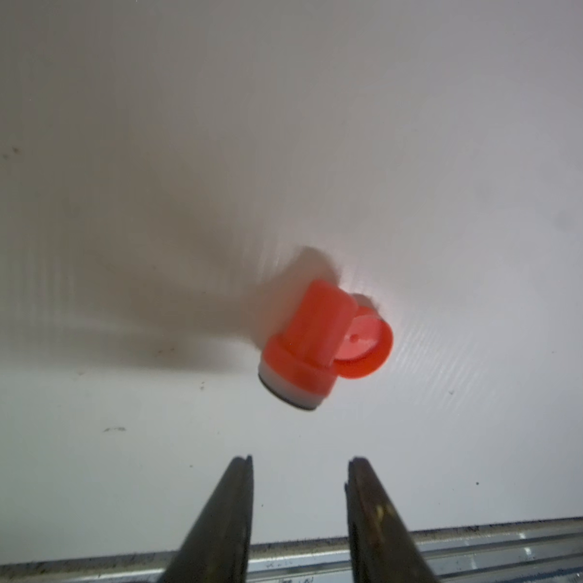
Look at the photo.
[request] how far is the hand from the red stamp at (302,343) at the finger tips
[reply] About 36 millimetres from the red stamp at (302,343).
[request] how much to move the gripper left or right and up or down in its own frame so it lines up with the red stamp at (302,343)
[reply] It's 1 millimetre right and 27 millimetres up in the gripper's frame.
